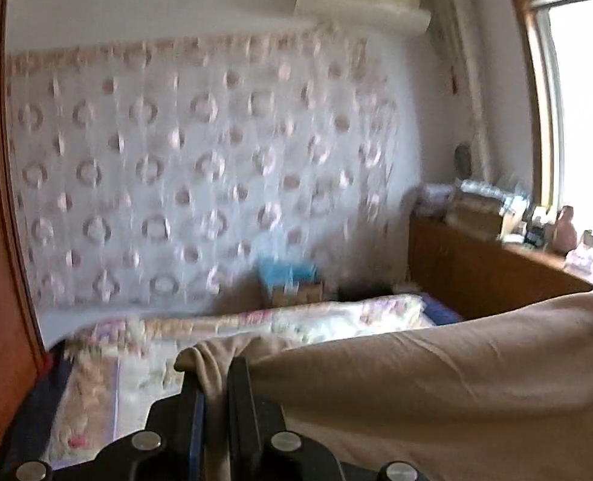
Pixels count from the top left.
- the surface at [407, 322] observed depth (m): 1.33
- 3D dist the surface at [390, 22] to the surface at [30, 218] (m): 2.28
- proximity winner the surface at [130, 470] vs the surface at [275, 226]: surface at [130, 470]
